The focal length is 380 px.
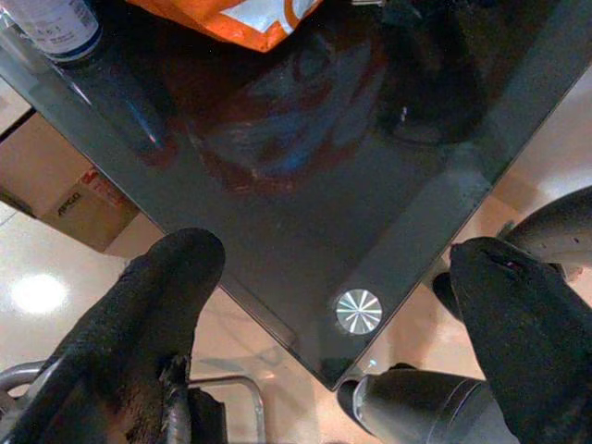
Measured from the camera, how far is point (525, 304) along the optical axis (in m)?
0.070

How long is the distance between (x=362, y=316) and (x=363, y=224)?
0.064 metres

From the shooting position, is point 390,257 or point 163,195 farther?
point 163,195

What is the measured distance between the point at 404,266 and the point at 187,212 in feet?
0.528

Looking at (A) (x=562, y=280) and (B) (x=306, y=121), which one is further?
(B) (x=306, y=121)

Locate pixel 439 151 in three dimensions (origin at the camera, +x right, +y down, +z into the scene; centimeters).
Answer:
(10.4, -5.4, 27.8)

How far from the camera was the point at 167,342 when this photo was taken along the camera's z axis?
71mm

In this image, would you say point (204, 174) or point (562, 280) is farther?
point (204, 174)

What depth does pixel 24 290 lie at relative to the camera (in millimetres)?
865

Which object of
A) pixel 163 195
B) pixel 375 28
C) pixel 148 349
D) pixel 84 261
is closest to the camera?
pixel 148 349

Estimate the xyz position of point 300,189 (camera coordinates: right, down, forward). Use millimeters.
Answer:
(0, -26, 276)

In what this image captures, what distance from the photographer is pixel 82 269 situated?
872 mm

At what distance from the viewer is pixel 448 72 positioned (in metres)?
0.304

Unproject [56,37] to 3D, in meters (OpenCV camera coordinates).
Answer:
(-0.210, -0.162, 0.319)

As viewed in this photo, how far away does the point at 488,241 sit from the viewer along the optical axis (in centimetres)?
8.9

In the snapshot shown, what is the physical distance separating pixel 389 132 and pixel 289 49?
0.400 feet

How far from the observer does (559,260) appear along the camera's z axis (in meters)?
0.495

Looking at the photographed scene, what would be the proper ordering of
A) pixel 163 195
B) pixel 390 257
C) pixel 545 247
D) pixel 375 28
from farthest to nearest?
pixel 545 247 → pixel 375 28 → pixel 163 195 → pixel 390 257

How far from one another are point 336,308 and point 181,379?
17.1cm

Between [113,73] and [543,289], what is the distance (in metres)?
0.378

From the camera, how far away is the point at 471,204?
0.853ft

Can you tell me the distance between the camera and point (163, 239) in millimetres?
85

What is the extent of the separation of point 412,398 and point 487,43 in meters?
0.311
